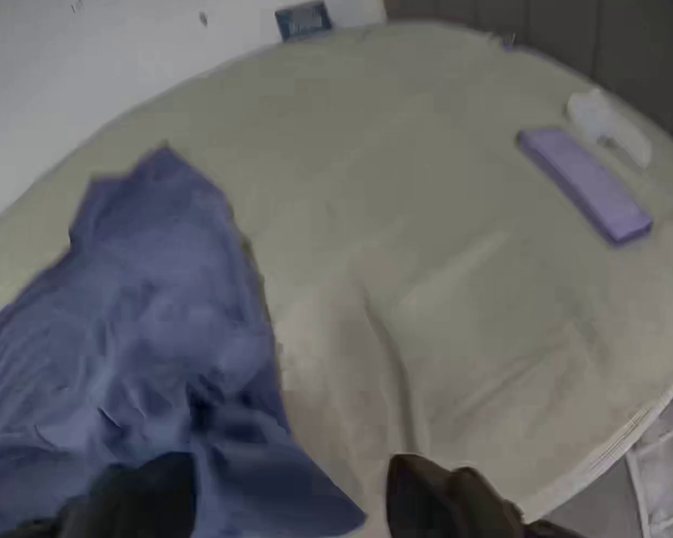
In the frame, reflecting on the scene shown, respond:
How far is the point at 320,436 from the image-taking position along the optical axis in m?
0.15

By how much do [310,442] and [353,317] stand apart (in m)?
0.08

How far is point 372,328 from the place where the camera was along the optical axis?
189 millimetres

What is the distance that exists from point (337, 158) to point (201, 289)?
183mm

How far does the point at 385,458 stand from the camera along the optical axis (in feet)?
0.47

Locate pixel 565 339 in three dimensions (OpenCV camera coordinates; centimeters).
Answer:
(15.0, 3.7, 16.3)

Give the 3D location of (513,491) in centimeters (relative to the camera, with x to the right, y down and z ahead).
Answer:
(10.4, 11.5, 12.3)

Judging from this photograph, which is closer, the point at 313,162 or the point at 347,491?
the point at 347,491

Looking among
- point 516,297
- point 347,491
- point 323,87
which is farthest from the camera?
point 323,87

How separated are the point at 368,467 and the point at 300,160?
0.920 ft

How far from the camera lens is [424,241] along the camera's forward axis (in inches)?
8.81

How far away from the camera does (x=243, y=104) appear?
467mm

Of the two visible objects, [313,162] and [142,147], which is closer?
[313,162]

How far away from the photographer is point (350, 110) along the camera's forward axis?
36.4cm

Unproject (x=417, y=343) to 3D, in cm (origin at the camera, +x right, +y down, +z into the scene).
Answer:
(4.9, 4.4, 17.9)

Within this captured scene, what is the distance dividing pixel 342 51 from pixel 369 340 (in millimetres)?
661

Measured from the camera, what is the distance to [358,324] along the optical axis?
0.631ft

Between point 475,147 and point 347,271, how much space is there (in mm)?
197

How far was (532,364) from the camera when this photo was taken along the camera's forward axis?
0.16 m

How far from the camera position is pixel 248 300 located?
0.21 meters

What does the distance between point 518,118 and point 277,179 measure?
29.5 centimetres

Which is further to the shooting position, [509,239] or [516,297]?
[509,239]

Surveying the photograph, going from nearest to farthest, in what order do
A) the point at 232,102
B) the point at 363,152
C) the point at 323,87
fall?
the point at 363,152 < the point at 323,87 < the point at 232,102
